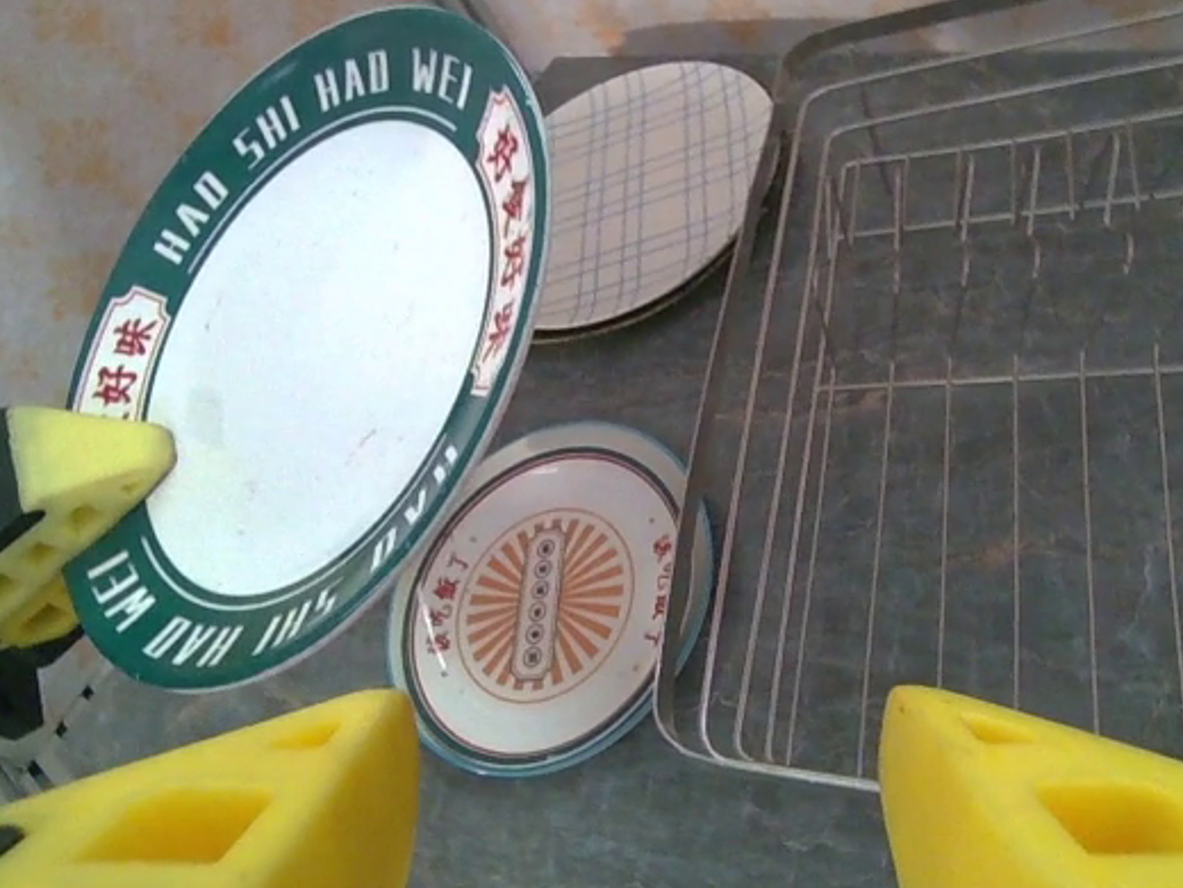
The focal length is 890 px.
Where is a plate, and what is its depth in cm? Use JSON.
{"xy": [315, 310], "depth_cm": 24.1}
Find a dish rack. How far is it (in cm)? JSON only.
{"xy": [1029, 447], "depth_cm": 43.5}
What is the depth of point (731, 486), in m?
0.50
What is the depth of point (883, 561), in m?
0.44
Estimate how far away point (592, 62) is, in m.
0.81
